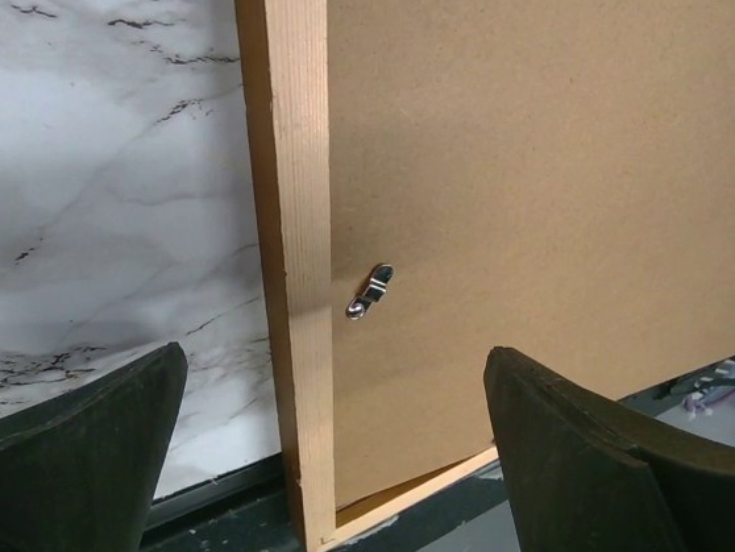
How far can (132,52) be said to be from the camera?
118 mm

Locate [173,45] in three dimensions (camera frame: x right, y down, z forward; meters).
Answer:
(-0.046, -0.054, 0.121)

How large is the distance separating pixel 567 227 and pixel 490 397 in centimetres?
10.7

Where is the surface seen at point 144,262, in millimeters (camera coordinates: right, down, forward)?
(-63, -4, 144)

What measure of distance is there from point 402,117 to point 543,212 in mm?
82

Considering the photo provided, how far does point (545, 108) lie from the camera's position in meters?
0.18

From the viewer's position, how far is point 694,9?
0.20 m

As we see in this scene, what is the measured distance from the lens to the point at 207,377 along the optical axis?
17.6 centimetres

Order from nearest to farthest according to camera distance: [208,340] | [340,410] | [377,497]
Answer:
[208,340]
[340,410]
[377,497]

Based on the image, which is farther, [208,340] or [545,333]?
[545,333]

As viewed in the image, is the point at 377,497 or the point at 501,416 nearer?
the point at 501,416

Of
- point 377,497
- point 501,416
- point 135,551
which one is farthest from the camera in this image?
point 377,497

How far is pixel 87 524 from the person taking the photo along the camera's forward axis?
3.60 inches

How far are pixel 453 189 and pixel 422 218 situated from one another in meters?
0.01

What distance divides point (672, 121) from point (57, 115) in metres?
0.23

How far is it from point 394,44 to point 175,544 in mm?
213

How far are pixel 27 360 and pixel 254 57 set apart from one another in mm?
103

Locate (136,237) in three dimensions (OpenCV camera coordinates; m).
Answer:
(-0.063, -0.010, 0.139)

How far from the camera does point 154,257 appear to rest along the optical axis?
14.5cm

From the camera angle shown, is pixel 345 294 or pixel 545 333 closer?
pixel 345 294

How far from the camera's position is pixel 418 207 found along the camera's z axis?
17.5 cm

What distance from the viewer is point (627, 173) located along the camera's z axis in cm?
22.2

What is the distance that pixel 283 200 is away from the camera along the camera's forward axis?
12.9cm
